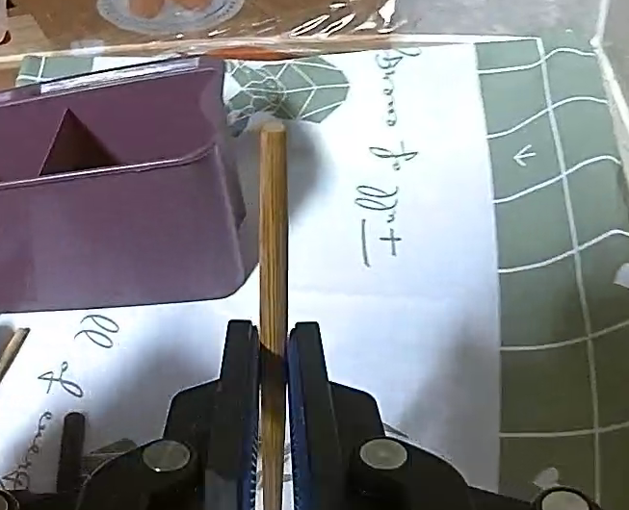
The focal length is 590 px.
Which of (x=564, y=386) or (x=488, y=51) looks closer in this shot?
(x=564, y=386)

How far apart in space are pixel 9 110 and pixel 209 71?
0.411ft

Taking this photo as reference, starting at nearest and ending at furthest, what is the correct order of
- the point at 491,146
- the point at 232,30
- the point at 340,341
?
the point at 340,341
the point at 491,146
the point at 232,30

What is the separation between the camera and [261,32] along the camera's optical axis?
40.4 centimetres

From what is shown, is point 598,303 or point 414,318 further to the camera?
point 414,318

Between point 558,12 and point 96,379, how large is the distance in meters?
0.37

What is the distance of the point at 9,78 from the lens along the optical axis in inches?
18.02

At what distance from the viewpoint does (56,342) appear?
325 mm

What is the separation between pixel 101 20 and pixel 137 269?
8.93 inches

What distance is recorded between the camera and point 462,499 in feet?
0.24

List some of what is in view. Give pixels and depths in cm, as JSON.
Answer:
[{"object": "purple two-compartment utensil holder", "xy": [83, 216], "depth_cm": 27.5}, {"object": "wooden chopstick", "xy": [273, 235], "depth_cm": 12.1}]

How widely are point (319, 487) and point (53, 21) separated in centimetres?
45.5

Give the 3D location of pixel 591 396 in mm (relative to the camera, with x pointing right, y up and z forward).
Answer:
(135, -72, 261)

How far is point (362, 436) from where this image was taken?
9.2 cm

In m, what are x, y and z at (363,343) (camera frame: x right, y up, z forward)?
(0.026, -0.046, 0.308)

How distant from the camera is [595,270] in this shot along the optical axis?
0.28 meters

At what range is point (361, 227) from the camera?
0.36 meters

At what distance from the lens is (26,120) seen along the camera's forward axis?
0.32 meters
